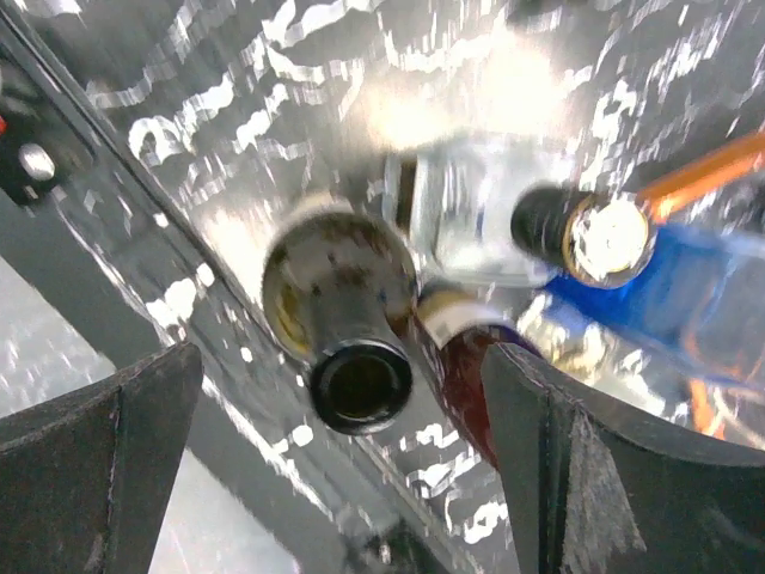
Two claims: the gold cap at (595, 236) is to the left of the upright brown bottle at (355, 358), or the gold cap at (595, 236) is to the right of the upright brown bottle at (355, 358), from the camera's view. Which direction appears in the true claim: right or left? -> right
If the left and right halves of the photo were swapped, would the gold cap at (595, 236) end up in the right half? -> no
